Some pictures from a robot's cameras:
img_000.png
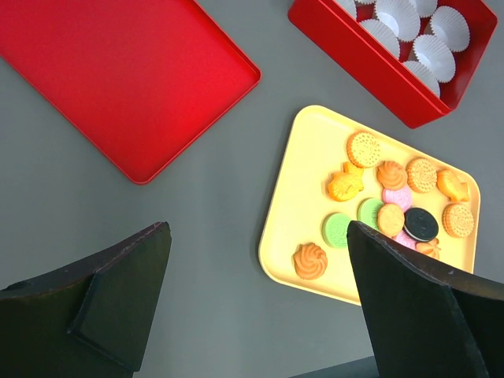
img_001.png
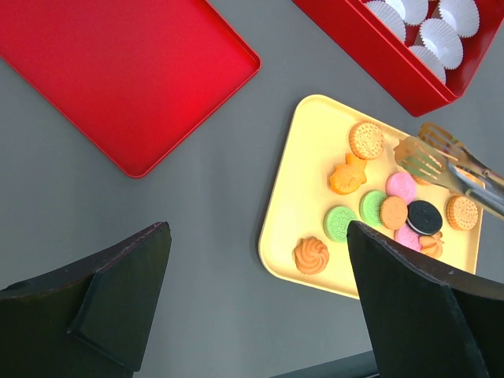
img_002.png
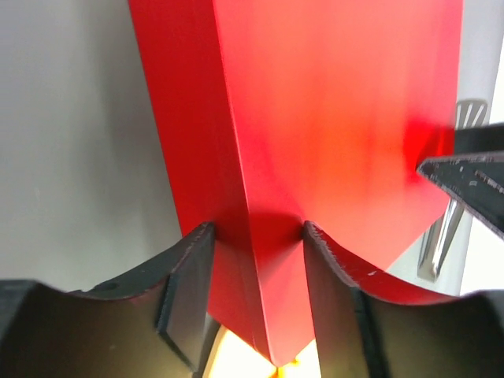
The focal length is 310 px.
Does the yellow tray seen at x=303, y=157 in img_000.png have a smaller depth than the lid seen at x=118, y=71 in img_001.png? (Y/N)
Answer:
N.
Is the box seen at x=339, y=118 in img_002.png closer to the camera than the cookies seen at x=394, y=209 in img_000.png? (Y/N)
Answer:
Y.
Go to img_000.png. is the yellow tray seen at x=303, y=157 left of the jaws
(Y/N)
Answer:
N.
